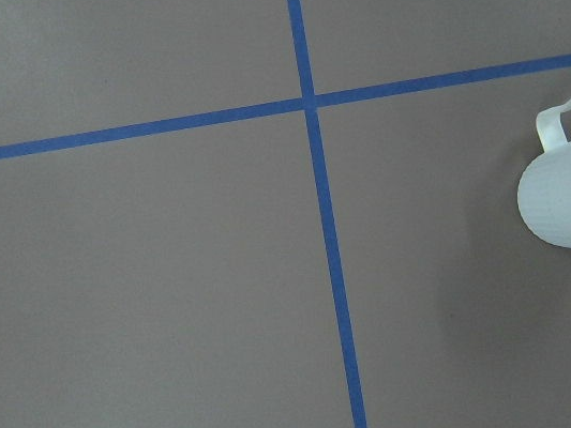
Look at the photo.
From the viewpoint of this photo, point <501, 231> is 38.6 centimetres away.
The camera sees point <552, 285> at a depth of 38.3 centimetres.
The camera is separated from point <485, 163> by 38.7 centimetres.
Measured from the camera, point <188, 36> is 40.2 centimetres away.
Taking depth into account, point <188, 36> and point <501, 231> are 29.3 centimetres apart.
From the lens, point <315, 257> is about 39.3 centimetres away.
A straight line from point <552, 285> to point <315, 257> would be 18.6 centimetres long.
